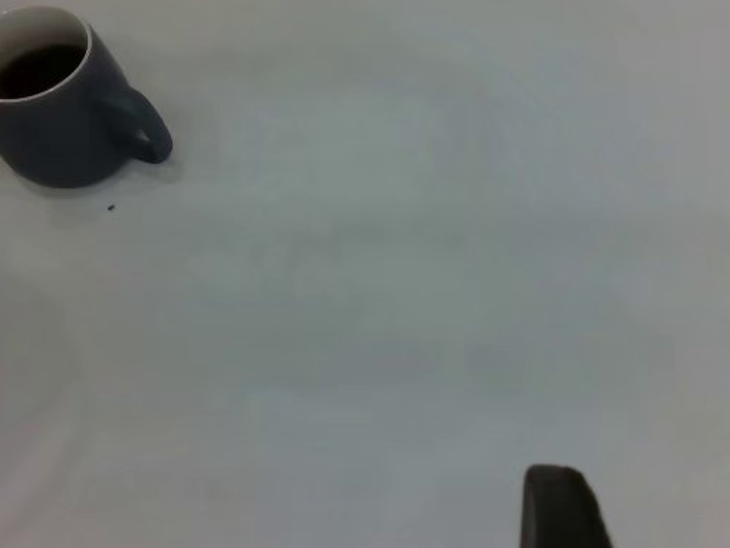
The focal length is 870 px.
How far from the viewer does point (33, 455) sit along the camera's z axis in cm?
49.6

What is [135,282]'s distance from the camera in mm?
554

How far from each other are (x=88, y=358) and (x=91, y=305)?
0.037 metres

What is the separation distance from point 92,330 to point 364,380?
0.559 feet

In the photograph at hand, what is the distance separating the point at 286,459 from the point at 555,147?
0.920 feet

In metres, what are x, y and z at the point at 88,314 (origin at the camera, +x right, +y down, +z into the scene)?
(-0.171, 0.025, 0.543)

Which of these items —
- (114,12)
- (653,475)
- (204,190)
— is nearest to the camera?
(653,475)

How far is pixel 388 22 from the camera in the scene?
66.7cm

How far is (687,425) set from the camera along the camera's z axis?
49.2 cm

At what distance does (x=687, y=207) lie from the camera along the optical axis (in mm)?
569

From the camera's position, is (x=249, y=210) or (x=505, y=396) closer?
(x=505, y=396)

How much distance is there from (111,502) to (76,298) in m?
0.136

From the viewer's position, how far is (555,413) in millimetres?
498

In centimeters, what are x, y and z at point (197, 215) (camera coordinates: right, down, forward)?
(-11.1, -3.9, 58.0)

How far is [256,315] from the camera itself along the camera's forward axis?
1.766 ft

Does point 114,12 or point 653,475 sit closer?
point 653,475

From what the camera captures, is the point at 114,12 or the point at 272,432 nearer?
the point at 272,432

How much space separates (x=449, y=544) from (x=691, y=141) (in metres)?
0.322

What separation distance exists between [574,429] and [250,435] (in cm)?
18.3

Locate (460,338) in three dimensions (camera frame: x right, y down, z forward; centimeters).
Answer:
(5.8, 3.9, 52.5)

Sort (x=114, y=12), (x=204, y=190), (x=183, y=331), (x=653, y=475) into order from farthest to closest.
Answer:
(x=114, y=12) → (x=204, y=190) → (x=183, y=331) → (x=653, y=475)

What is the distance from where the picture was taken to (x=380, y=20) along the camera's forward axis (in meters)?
0.668

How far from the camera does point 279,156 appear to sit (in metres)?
0.603
